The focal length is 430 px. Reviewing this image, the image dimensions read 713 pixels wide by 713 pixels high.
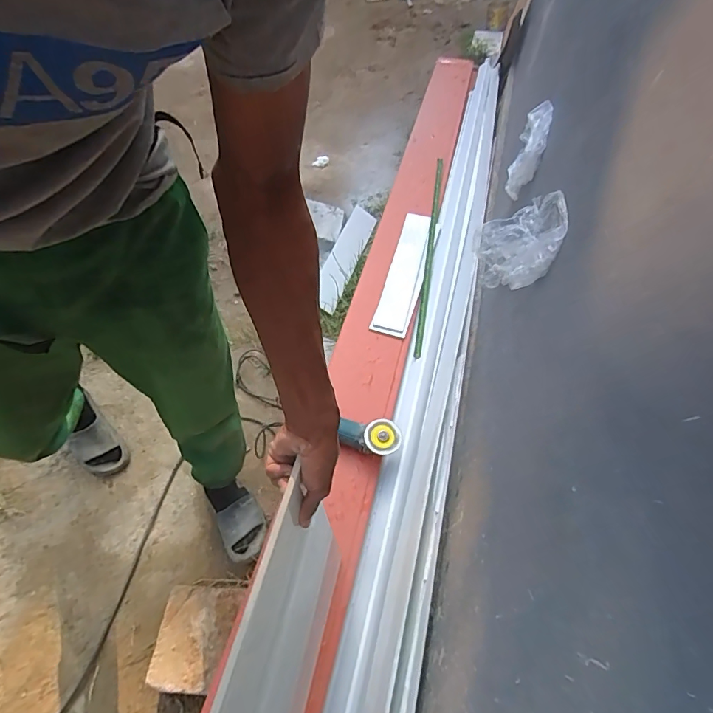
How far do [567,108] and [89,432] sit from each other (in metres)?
1.49

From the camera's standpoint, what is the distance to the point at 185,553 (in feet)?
3.71

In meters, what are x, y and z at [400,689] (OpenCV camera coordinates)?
(0.084, 0.638, 0.832)

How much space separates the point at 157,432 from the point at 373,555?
751 mm

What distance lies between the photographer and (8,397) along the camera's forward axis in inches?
24.85

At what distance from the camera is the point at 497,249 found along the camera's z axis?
1.05 meters

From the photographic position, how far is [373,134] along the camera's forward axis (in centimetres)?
227.6

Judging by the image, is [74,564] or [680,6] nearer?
[680,6]

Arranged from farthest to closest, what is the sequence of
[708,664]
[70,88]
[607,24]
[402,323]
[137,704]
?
1. [402,323]
2. [137,704]
3. [607,24]
4. [708,664]
5. [70,88]

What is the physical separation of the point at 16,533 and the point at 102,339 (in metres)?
0.86

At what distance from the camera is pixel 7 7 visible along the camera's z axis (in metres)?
0.18

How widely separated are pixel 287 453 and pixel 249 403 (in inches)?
36.44

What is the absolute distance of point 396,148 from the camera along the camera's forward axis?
224.9 cm

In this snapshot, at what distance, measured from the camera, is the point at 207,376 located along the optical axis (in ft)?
2.51

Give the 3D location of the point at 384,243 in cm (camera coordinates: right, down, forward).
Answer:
(11.1, -43.9, 169.5)

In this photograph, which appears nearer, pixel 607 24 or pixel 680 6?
pixel 680 6

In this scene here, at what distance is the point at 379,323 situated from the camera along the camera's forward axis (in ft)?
4.65

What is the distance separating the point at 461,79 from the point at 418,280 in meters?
1.65

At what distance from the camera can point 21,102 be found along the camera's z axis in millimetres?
229

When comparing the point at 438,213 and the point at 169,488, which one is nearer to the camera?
the point at 169,488

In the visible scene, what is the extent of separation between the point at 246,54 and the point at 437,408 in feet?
3.31

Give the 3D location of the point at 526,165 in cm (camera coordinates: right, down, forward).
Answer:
(43.9, -49.2, 112.2)

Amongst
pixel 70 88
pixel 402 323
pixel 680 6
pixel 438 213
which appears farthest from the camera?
pixel 438 213
